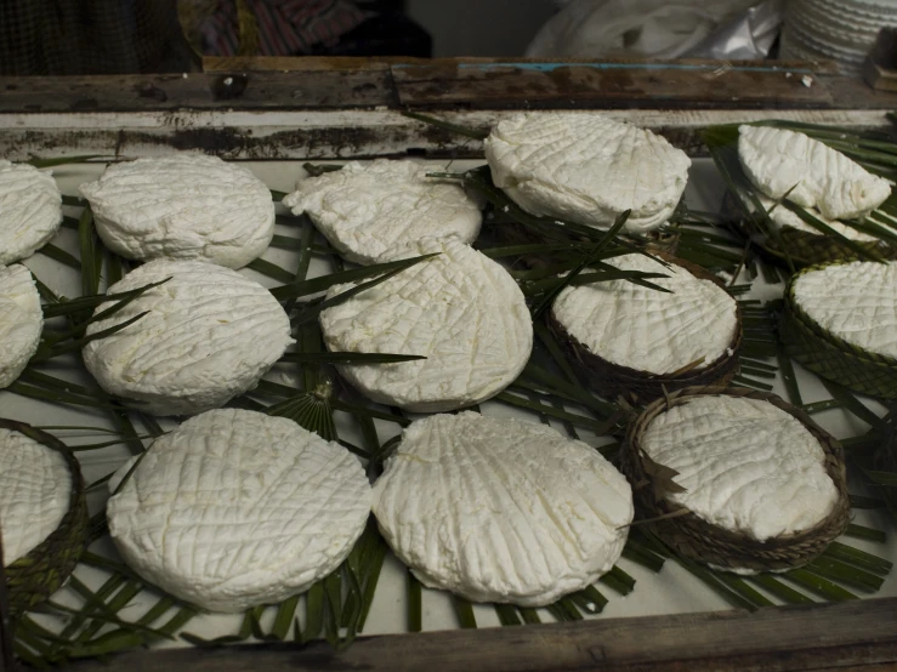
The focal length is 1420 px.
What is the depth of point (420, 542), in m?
0.780
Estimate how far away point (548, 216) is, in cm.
99.4
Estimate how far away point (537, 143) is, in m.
1.005
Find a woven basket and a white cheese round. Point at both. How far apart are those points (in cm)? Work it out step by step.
Woven basket: pixel (719, 537), depth ≈ 80.0 cm
White cheese round: pixel (238, 511), depth ≈ 75.9 cm
Gap in the image plane ≈ 26.6 cm
Depth gap = 80.0 − 75.9 = 4.1 cm
Straight-line distance = √(gap in the image plane² + depth gap²) = √(26.6² + 4.1²) = 26.9 cm
